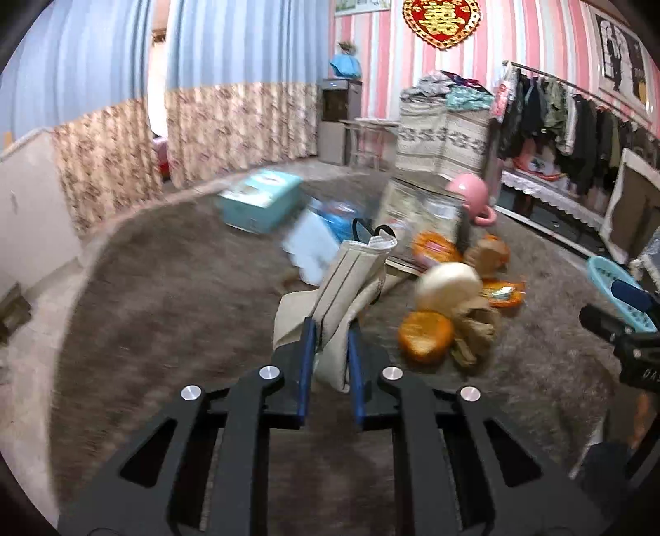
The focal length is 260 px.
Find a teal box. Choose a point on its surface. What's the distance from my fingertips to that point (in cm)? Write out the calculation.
Where the fingertips would meet: pixel (329, 329), depth ≈ 13.1 cm
Teal box: pixel (260, 201), depth ≈ 31.1 cm
Forward = object depth - fingertip depth = 31.1 - 13.1 = 18.0 cm
Right of the fingertips ≈ -8.9 cm
Down from the fingertips ≈ -11.2 cm
Total distance = √(forward² + right² + down²) = √(18.0² + (-8.9)² + (-11.2)²) = 23.0 cm
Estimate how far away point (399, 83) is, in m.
2.142
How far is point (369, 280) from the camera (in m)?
0.119
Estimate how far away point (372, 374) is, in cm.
7.6
